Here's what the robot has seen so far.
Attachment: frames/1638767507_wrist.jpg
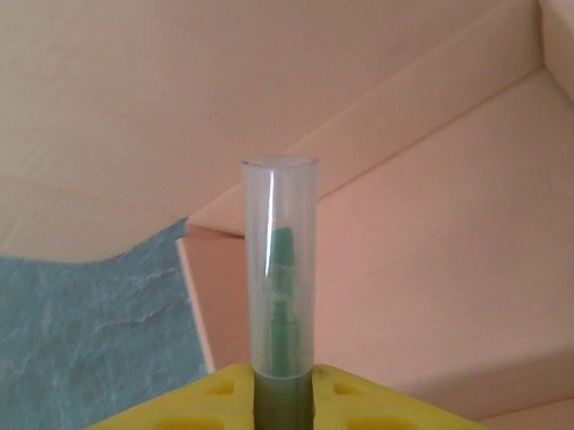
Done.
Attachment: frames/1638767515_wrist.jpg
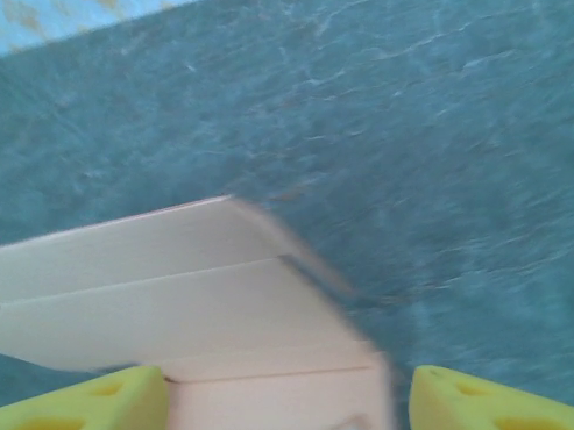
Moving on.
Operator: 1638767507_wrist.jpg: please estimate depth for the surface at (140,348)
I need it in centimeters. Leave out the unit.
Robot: 26.4
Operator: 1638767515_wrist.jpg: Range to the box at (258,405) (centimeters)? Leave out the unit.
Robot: 27.7
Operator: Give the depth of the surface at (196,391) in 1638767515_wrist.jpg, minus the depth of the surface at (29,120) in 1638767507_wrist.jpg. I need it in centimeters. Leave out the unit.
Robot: 18.2
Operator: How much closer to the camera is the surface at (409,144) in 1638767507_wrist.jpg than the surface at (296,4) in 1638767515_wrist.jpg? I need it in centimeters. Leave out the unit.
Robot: 25.2
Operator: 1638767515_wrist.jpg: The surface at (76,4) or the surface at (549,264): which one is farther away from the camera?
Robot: surface at (76,4)
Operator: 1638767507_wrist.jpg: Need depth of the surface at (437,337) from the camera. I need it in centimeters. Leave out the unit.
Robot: 16.4
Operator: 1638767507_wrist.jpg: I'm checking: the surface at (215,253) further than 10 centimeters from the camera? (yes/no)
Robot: Yes
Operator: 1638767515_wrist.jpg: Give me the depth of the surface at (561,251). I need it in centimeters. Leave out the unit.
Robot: 24.8
